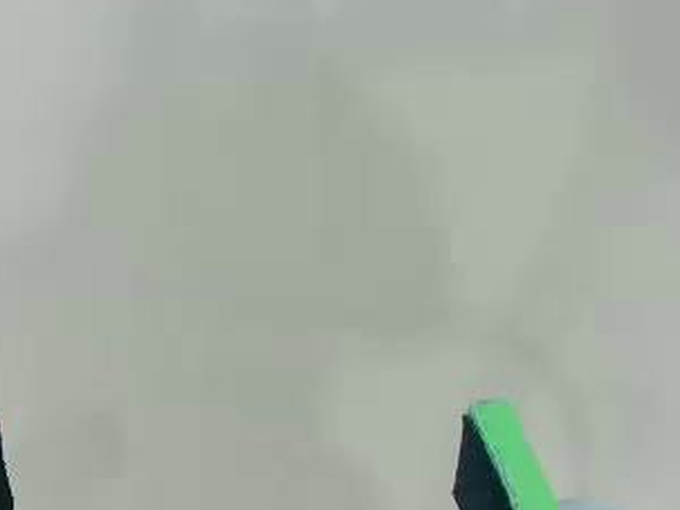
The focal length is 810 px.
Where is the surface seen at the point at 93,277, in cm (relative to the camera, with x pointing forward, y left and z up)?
(25.2, 7.8, -0.8)

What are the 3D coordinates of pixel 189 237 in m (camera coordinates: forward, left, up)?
(0.254, 0.047, 0.005)

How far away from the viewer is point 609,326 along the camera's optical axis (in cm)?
25.5

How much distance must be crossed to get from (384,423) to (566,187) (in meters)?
0.09

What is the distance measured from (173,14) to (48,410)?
0.14 m

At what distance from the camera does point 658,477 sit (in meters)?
0.25

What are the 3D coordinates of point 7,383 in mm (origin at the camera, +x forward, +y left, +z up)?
(249, 107, -43)

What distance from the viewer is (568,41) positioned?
10.24 inches

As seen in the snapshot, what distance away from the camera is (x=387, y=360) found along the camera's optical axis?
253 mm

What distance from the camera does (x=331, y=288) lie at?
254 mm

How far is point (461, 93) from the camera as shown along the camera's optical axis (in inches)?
10.17

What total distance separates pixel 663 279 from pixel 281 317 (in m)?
0.13

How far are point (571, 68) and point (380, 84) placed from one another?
0.212ft

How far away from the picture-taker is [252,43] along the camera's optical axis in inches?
10.15

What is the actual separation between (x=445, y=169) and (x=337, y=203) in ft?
0.12

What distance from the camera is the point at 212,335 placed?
25.2 cm

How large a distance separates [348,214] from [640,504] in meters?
0.14

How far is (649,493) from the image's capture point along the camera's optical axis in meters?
0.25
